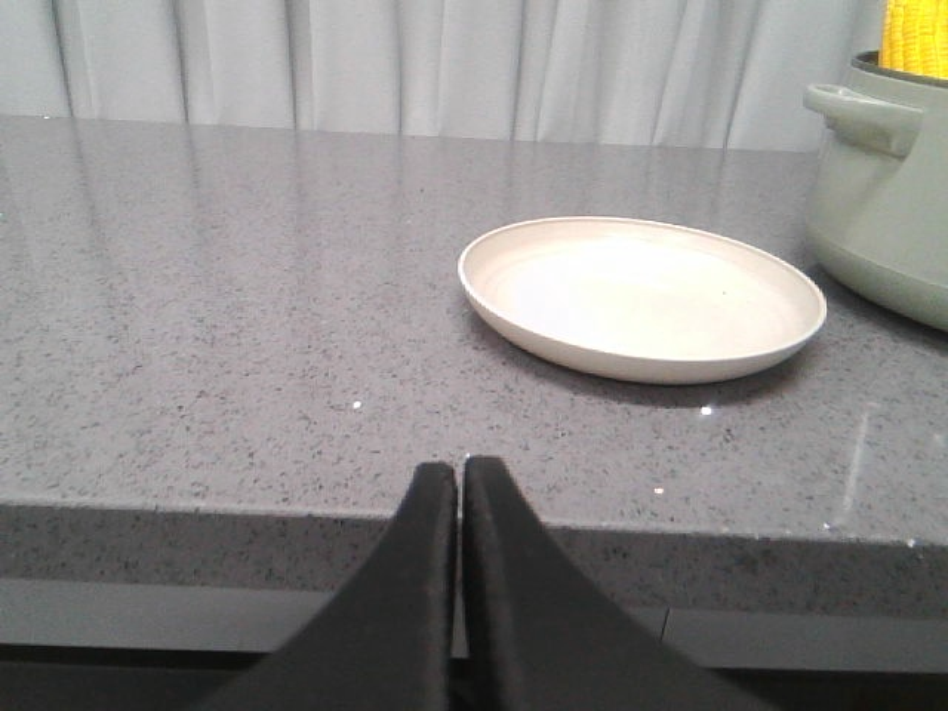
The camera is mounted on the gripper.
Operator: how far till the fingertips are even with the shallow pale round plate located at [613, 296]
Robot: 12.2in forward.
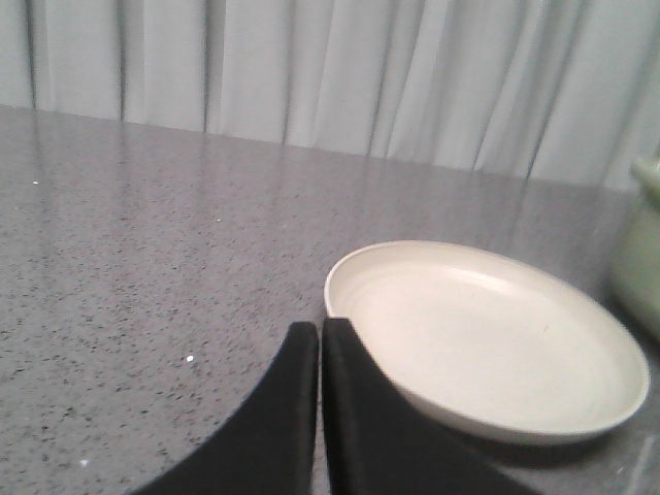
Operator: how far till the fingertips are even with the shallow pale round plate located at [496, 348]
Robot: 6.9in forward.
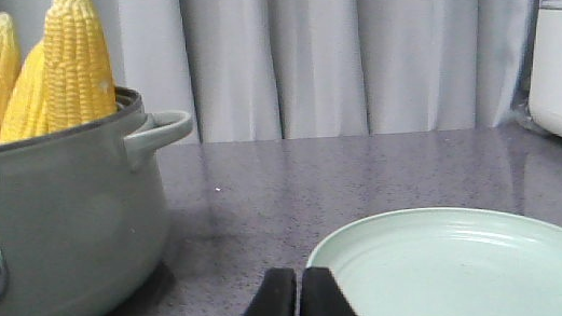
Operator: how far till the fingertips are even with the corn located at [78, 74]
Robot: 10.8in forward.
